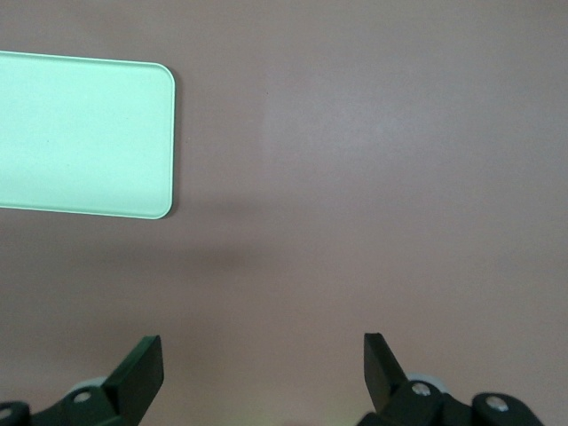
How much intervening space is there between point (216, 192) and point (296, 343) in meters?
0.324

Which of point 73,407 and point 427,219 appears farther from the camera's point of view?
point 427,219

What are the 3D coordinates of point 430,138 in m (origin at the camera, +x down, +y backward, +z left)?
(-0.130, -0.587, -0.248)

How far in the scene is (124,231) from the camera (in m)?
0.629

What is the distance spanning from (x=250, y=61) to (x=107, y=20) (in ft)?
0.812

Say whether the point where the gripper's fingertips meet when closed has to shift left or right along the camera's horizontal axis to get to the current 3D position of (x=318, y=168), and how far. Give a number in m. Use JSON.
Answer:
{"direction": "right", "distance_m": 0.067}

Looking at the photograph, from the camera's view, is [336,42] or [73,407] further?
[336,42]

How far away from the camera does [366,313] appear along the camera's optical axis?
0.644 m

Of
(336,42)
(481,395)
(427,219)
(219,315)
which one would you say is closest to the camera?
(481,395)

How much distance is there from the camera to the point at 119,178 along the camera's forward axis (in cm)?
60.7

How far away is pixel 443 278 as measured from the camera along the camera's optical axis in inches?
24.76

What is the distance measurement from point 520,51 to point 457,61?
0.103 m

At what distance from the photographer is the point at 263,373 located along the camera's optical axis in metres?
0.670

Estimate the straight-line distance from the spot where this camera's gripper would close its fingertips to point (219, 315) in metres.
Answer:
0.519

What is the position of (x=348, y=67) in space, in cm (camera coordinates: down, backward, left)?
(-24.6, -57.0, -10.4)

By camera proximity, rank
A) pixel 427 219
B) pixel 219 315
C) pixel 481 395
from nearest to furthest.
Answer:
pixel 481 395, pixel 427 219, pixel 219 315

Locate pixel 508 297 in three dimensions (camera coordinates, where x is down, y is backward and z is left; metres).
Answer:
(0.155, -0.632, -0.414)

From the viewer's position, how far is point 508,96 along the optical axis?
0.572m

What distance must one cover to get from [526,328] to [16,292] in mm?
975

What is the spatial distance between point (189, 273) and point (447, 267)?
0.476 metres

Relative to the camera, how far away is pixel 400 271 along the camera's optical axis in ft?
2.061

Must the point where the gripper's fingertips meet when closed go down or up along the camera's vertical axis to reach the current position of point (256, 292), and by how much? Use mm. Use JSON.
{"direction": "down", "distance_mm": 86}

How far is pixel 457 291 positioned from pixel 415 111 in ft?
1.104

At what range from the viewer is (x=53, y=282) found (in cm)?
64.9

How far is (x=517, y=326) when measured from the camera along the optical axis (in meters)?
0.642

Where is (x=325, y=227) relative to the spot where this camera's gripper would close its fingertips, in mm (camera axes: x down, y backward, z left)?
(-36, -454, -81)

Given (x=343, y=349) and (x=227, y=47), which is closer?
(x=227, y=47)
